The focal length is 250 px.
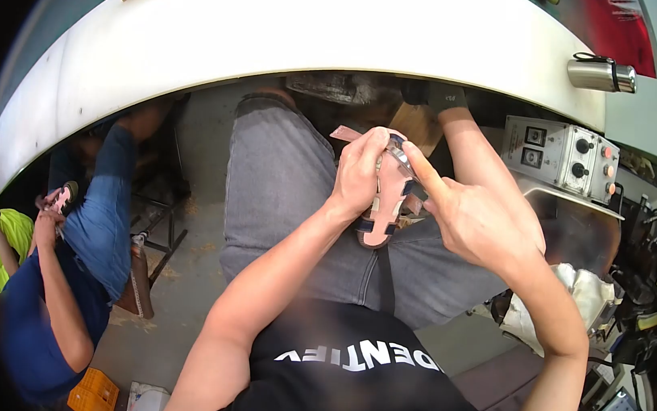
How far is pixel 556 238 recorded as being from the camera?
471 mm

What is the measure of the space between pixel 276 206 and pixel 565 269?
530mm

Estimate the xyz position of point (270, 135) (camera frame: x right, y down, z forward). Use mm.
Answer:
(-91, -108, 367)

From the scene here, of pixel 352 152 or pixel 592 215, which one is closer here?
pixel 352 152

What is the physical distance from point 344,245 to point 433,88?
1.307 ft

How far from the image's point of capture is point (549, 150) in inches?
19.06

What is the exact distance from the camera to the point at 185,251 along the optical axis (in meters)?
1.18

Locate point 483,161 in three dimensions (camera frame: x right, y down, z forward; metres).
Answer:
(0.287, -0.087, 0.395)

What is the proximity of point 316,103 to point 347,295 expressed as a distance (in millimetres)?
847

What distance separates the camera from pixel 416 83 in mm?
502

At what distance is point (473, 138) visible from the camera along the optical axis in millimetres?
419

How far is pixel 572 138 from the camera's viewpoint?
40.1 cm

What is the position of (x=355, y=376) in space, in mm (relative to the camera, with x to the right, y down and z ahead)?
(21, 169, 203)

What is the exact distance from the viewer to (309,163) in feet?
1.27

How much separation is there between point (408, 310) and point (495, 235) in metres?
0.24

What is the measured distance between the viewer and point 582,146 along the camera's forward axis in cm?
37.4

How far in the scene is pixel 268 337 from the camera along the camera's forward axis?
0.972 ft

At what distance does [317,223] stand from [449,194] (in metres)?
0.16

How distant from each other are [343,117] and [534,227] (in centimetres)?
80.9
